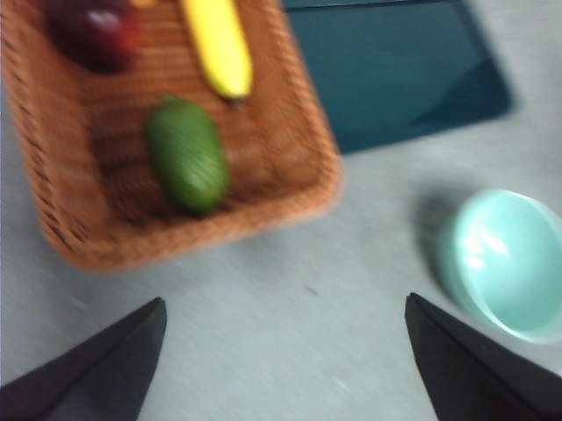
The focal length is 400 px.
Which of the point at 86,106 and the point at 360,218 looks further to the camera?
the point at 360,218

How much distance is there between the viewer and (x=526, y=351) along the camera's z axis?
375 mm

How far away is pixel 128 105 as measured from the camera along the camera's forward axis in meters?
0.313

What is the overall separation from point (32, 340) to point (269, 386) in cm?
16.5

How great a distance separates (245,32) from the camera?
0.335 meters

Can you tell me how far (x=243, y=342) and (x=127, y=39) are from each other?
0.772ft

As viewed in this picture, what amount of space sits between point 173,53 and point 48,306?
21.7 cm

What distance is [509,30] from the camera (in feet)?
1.603

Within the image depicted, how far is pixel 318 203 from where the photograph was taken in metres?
0.284

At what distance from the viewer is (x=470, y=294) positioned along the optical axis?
0.312 m

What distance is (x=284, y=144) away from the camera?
32.1 centimetres

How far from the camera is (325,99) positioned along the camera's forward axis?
0.378 m

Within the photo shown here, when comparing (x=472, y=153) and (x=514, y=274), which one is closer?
(x=514, y=274)

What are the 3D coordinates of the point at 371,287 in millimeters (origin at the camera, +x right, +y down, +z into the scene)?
(73, 66, 345)

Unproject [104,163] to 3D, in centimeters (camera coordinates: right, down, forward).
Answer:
(-13.5, -3.5, 29.7)

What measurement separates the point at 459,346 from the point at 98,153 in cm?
28.3

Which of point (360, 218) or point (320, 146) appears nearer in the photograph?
point (320, 146)
